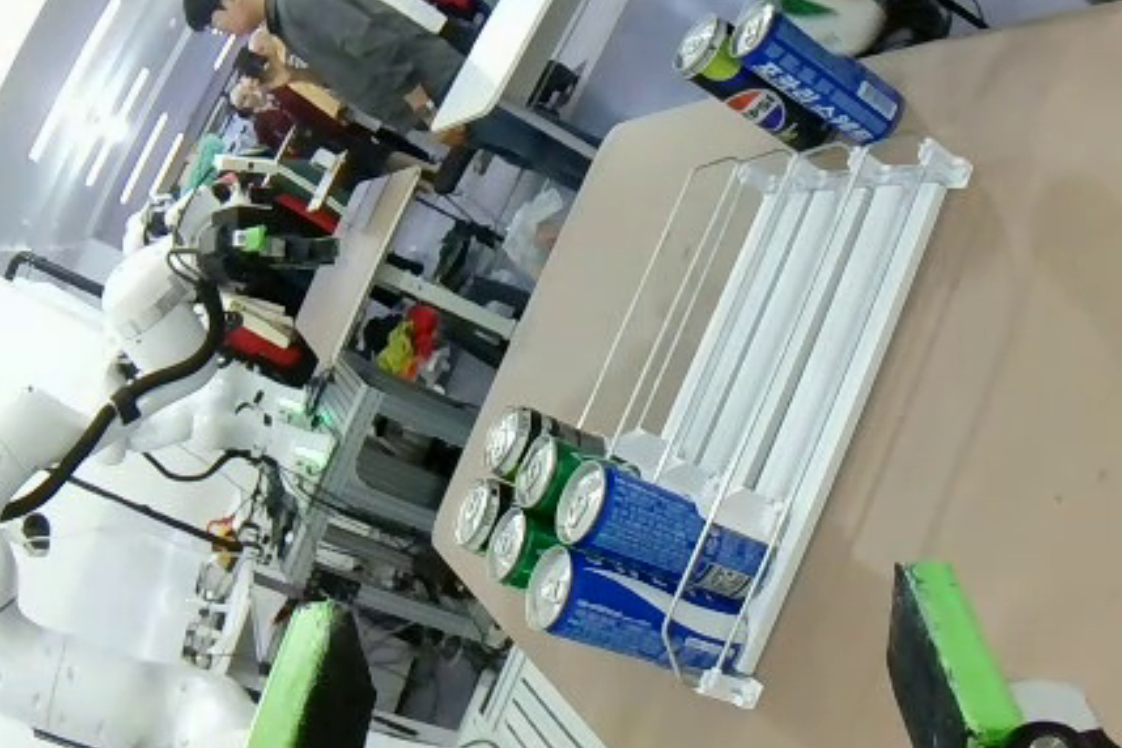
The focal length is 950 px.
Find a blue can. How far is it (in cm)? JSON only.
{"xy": [814, 77], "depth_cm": 65.8}
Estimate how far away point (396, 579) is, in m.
3.088
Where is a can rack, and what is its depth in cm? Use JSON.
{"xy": [746, 396], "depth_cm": 69.6}
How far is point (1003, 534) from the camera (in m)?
0.461
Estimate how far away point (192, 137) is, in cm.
439.4
